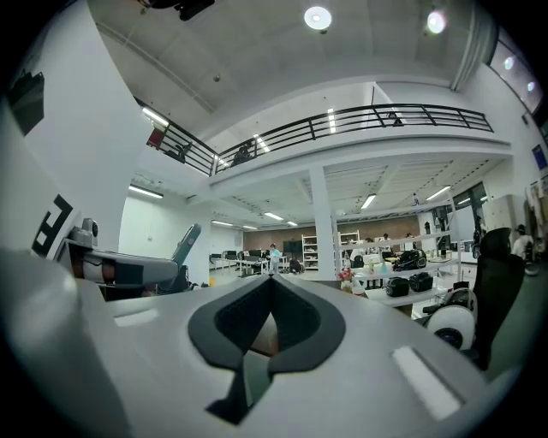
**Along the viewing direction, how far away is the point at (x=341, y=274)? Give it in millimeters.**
It's 1028 millimeters away.

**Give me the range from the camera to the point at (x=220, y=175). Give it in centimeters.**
About 259.2 centimeters.

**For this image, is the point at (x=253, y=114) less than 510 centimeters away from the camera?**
Yep

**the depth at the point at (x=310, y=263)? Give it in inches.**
Close to 241.3 inches.

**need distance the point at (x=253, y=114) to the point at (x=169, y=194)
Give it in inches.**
Roughly 124.0 inches in a straight line.

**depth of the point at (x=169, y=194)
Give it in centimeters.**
The camera is 294.7 centimeters from the point at (x=169, y=194).

